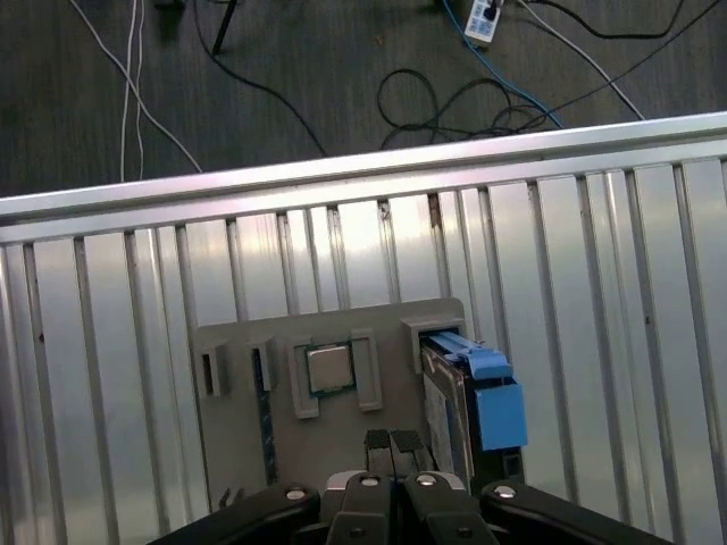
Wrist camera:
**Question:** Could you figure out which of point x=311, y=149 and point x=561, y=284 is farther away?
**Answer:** Point x=311, y=149.

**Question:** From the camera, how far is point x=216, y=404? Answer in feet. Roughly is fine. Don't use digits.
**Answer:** One foot.

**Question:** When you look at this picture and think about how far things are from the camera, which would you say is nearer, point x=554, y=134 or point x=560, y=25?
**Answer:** Point x=554, y=134.

